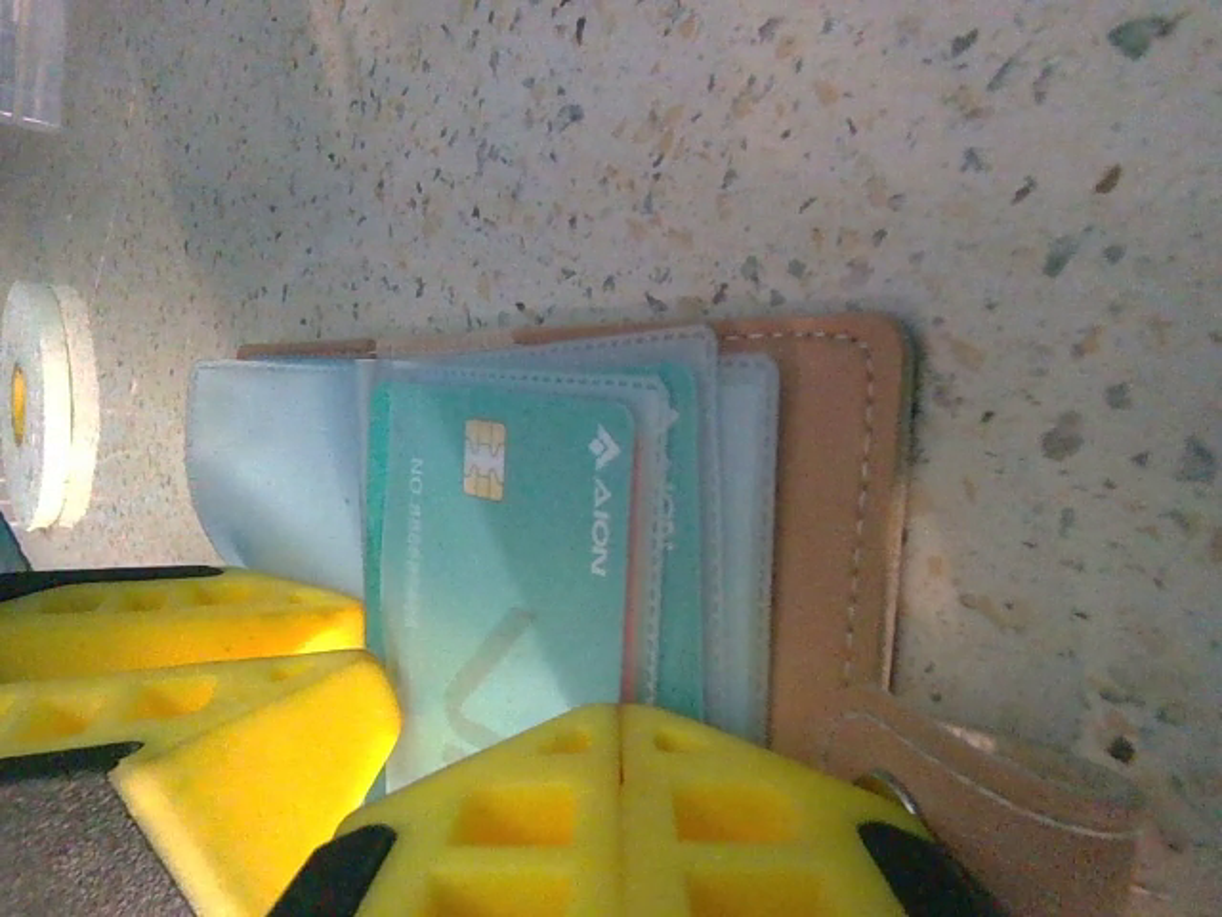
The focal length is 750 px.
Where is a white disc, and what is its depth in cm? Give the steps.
Location: (35, 377)
Endpoints: (36, 285), (36, 528)
Apparent size = 528 - 285 = 243 px
True size ≈ 11.5 cm
Depth = focal length · true size / apparent size = 750 · 11.5 / 243 = 35.5 cm
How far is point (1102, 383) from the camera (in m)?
0.065
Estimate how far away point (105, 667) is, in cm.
12.1
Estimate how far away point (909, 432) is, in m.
0.076
